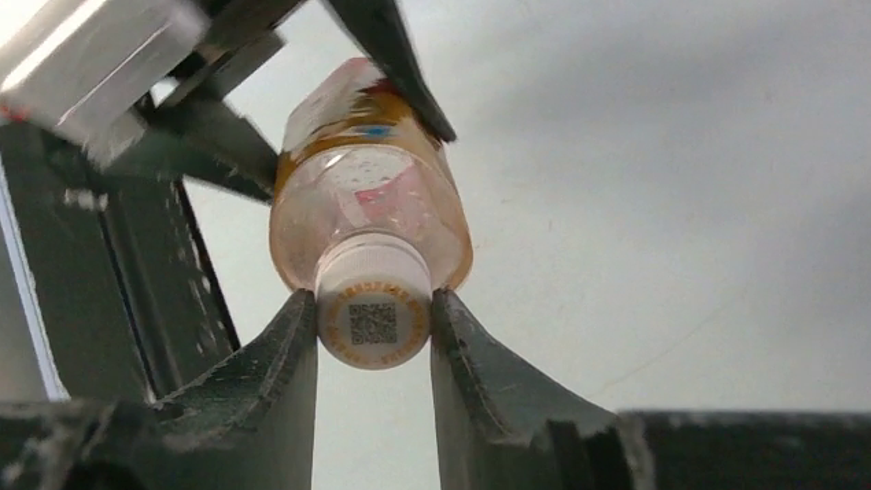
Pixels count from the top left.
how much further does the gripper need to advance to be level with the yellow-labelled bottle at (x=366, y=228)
About 2.3 centimeters along the axis.
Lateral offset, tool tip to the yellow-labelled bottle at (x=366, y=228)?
0.2 centimeters to the left, more or less.
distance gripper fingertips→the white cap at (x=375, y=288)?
The gap is 1.4 centimeters.
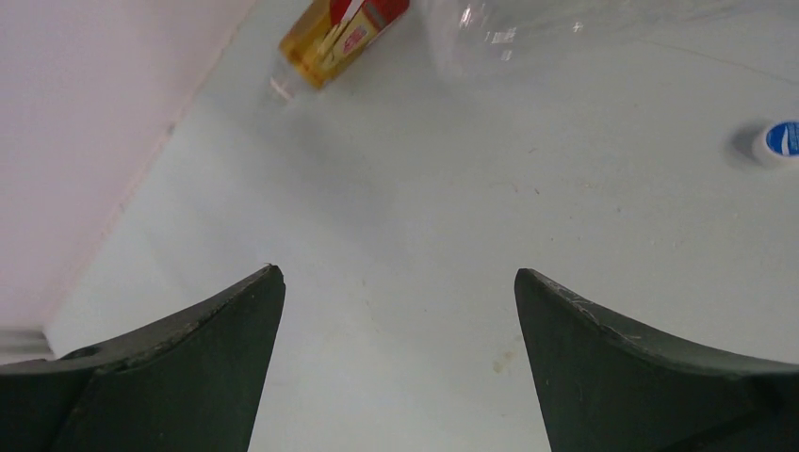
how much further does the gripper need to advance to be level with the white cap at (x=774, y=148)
About 12.6 centimeters along the axis.
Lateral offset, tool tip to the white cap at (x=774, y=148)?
24.8 centimeters to the right, more or less.
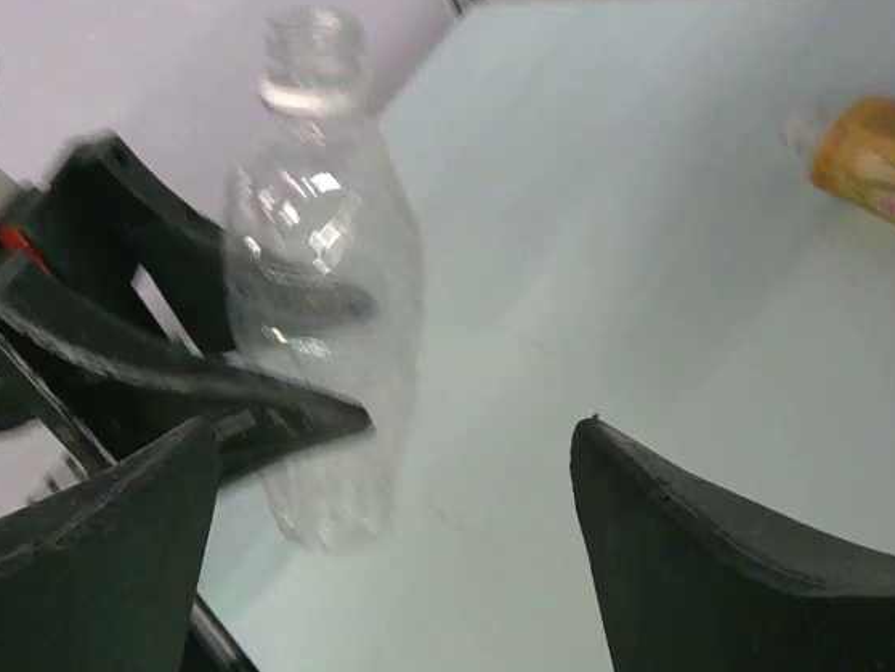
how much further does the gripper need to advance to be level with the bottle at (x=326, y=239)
About 7.0 centimeters along the axis.
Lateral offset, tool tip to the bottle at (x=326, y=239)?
1.9 centimeters to the left, more or less.
